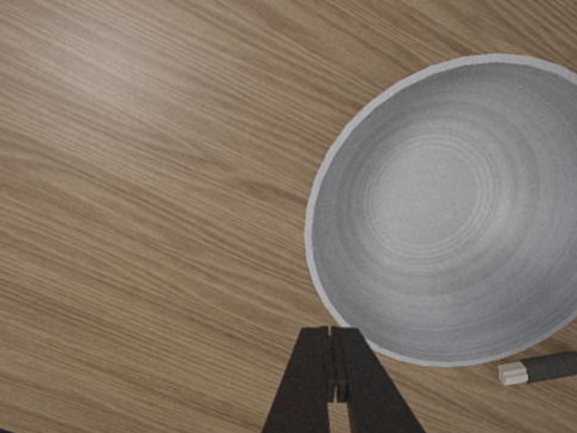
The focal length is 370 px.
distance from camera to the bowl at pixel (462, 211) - 8.5 inches
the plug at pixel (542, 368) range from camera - 9.5 inches
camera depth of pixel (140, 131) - 8.1 inches
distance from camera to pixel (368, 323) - 7.6 inches
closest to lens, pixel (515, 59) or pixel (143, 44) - pixel (515, 59)
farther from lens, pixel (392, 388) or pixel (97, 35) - pixel (97, 35)
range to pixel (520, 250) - 8.0 inches
